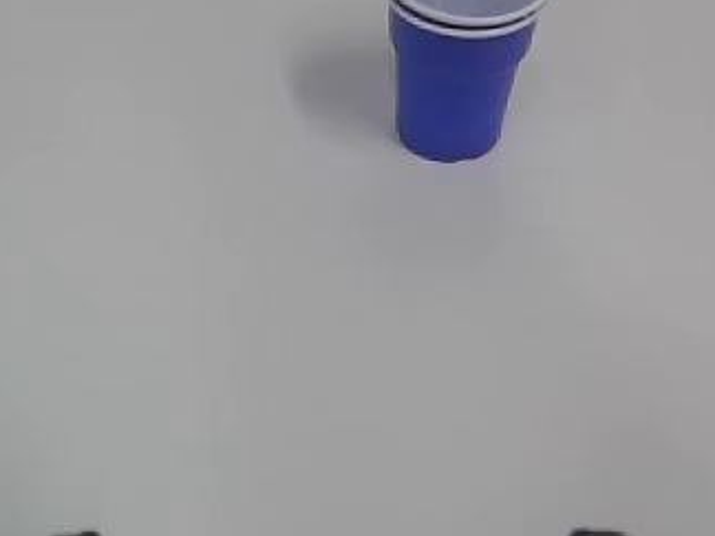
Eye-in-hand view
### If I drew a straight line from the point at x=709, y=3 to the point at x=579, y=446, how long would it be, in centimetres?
around 29.8 centimetres

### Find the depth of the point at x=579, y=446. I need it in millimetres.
around 406 millimetres

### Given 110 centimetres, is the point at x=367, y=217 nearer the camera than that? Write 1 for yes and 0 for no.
1

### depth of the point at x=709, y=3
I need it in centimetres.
around 59.5 centimetres

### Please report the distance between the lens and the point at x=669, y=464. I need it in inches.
around 15.8 inches

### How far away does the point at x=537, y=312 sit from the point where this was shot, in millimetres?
around 449 millimetres

